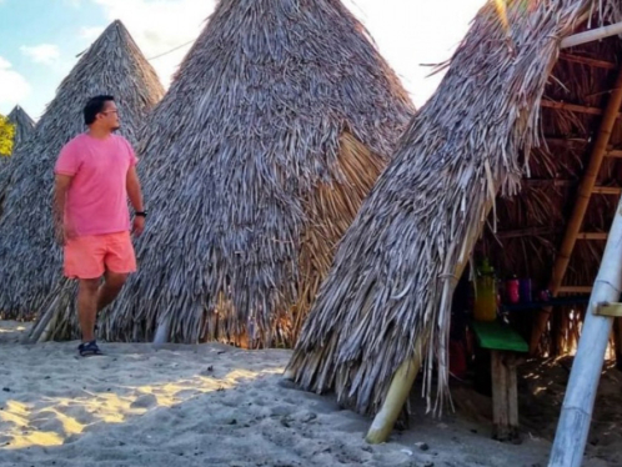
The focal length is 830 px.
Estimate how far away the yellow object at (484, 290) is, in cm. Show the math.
Opposite edges: (486, 259), (485, 321)
Real size ~ 33.5 cm
Apparent size = sqrt((486 - 485)**2 + (321 - 259)**2) = 62 px
Depth = focal length * real size / apparent size = 830 * 33.5 / 62 = 448.5 cm
